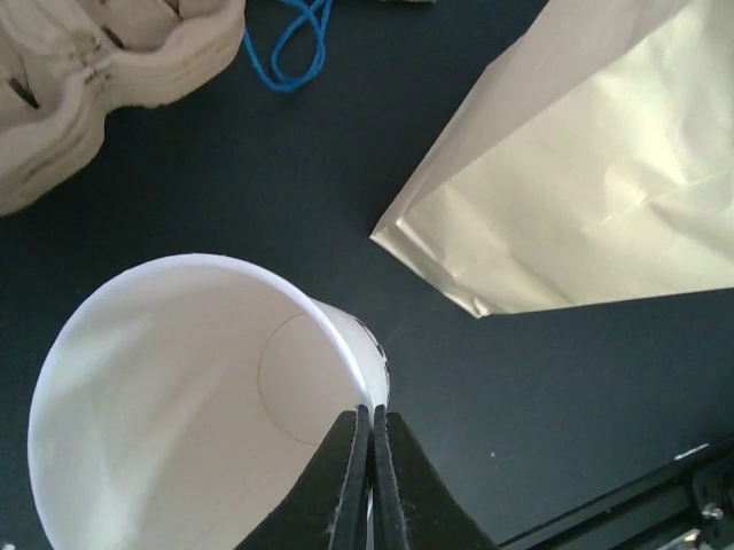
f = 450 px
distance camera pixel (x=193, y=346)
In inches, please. That's 6.1 in.
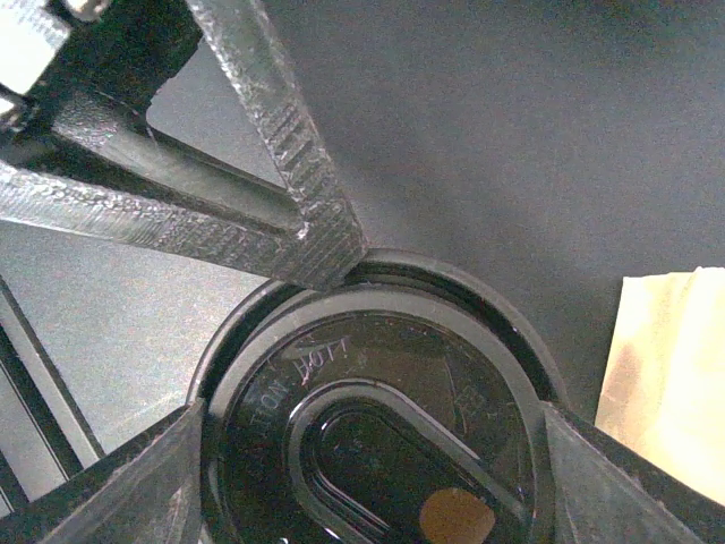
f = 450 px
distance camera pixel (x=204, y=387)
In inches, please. That's 3.9 in.
